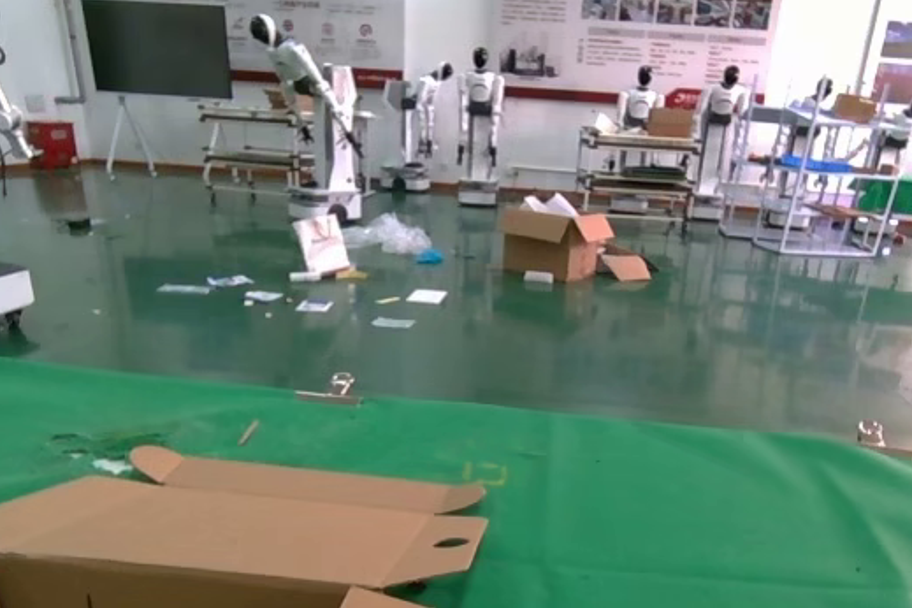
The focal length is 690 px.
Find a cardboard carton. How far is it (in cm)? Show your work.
Location: (556, 245)
Edges: (504, 241), (595, 249)
Span in pixels = √((595 - 504)² + (249 - 241)²) = 91 px
Physical span ≈ 56.8 cm
Distance from the camera = focal length · physical span / span in pixels = 690 · 56.8 / 91 = 430.7 cm
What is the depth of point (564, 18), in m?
5.953
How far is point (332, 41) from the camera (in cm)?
618.1
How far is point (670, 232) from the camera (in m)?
5.743
